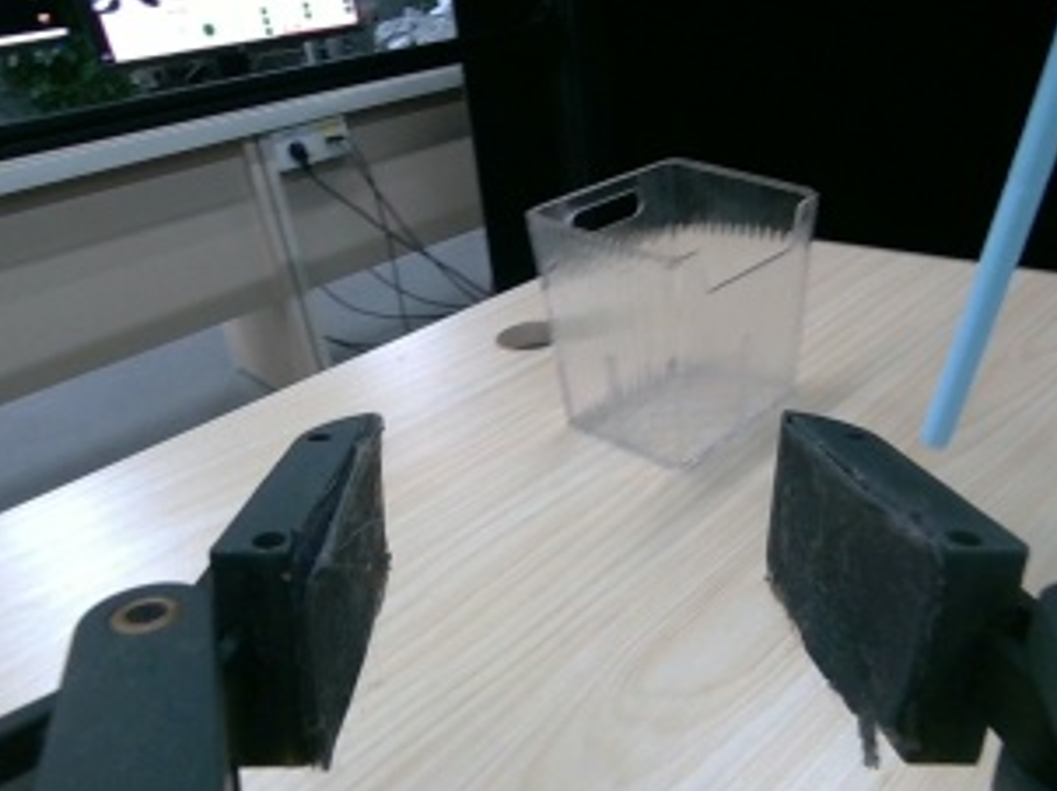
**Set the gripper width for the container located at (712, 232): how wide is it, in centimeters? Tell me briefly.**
The container located at (712, 232) is roughly 12.5 cm across.

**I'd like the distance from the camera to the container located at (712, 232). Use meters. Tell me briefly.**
The estimated depth of the container located at (712, 232) from the camera is 0.396 m.

